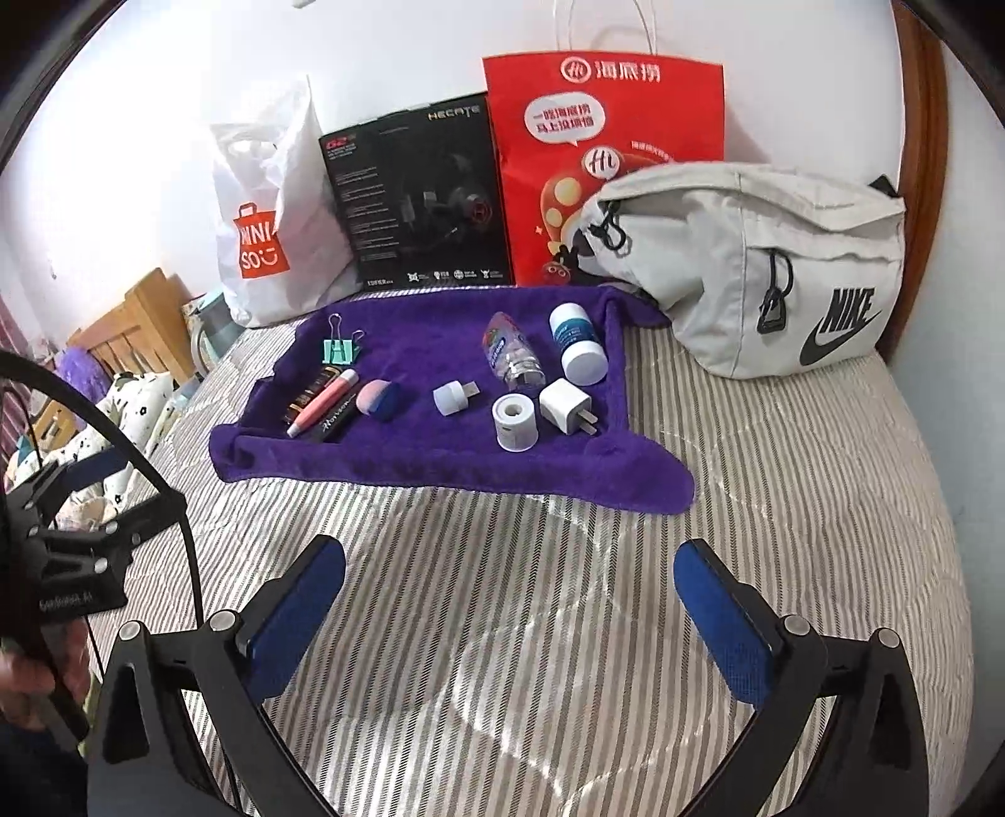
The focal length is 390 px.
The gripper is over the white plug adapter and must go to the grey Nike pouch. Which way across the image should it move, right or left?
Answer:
right
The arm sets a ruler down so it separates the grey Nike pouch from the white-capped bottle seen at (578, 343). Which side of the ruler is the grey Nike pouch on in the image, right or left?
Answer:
right
